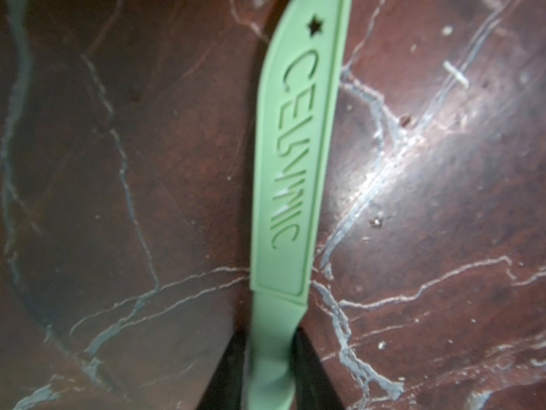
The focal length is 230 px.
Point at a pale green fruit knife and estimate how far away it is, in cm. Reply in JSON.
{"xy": [304, 56], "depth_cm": 5.7}
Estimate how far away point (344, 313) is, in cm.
9.0
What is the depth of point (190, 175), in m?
0.070
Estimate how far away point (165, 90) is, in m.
0.061
